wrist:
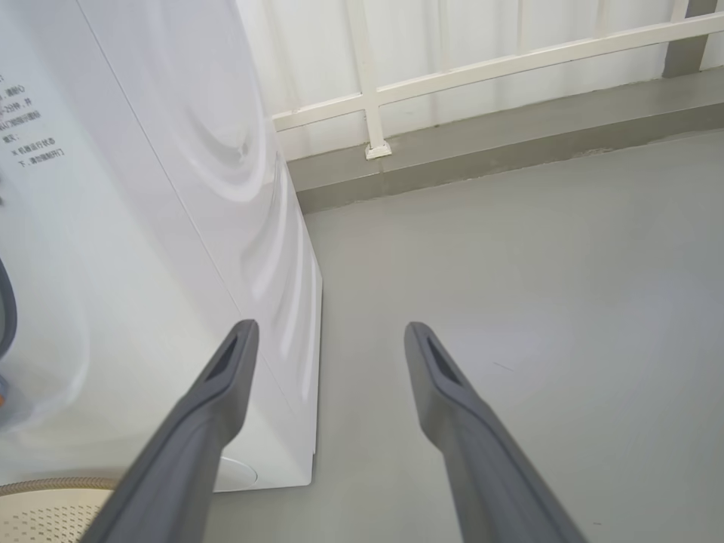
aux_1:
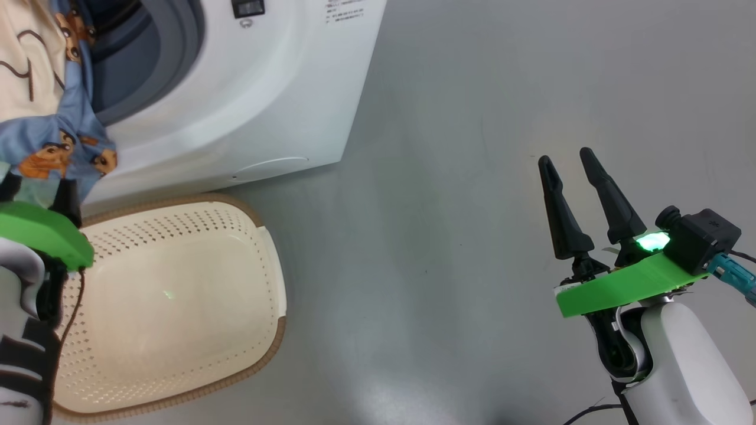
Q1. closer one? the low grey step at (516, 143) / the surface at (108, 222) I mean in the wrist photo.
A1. The surface at (108, 222).

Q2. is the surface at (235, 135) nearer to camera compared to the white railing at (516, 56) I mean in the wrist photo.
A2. Yes.

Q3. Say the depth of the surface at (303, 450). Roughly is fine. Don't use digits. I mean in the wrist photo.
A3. Forty-two centimetres.

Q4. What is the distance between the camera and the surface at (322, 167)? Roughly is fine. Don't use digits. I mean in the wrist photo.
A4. One hundred one centimetres.

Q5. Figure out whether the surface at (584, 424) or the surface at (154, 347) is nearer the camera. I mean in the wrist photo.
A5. The surface at (154, 347).

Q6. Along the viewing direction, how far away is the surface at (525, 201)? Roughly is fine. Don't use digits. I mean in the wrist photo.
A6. Eighty-five centimetres.

